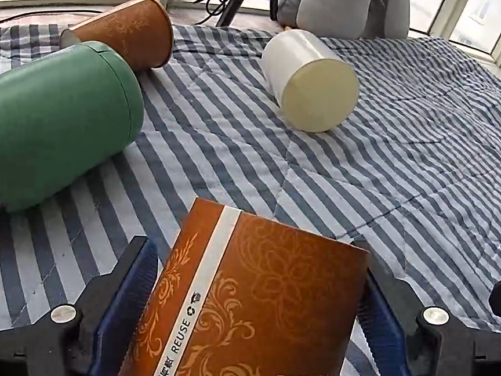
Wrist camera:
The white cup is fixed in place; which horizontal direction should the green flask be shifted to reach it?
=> Right
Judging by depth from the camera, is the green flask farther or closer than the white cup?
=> Closer
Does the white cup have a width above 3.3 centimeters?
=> Yes
